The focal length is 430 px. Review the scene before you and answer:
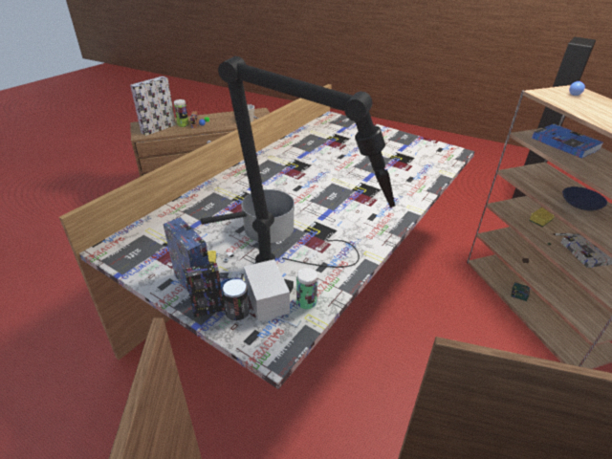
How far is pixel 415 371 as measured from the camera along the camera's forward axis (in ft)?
6.214

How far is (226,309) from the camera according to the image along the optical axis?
129.4 cm

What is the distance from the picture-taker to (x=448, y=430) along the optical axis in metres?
0.678

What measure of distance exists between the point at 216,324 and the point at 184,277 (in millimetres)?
195

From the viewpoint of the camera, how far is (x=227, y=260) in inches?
59.81

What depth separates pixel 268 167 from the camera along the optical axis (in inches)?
81.64

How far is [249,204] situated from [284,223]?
192 millimetres

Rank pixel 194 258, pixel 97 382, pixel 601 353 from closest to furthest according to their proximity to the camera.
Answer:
pixel 194 258
pixel 97 382
pixel 601 353

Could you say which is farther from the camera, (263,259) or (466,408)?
(263,259)

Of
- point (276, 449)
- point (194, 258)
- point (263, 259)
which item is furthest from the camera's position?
point (276, 449)

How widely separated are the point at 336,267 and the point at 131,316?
979mm

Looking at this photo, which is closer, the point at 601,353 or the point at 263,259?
the point at 263,259

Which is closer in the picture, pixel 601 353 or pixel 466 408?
pixel 466 408

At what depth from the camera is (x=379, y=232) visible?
167.7 centimetres

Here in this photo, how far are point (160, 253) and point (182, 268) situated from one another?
24.9cm

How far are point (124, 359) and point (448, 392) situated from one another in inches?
66.25

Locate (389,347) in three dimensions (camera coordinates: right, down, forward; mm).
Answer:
(388, 548, 1994)

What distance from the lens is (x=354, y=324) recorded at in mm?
2099

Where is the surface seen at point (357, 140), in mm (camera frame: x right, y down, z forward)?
(126, -220, 1058)

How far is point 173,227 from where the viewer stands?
1318mm

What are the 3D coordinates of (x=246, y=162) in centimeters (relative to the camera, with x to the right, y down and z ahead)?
(-17.6, -19.9, 126.6)

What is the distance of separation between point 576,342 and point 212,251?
1731 millimetres

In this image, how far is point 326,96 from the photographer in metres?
1.030
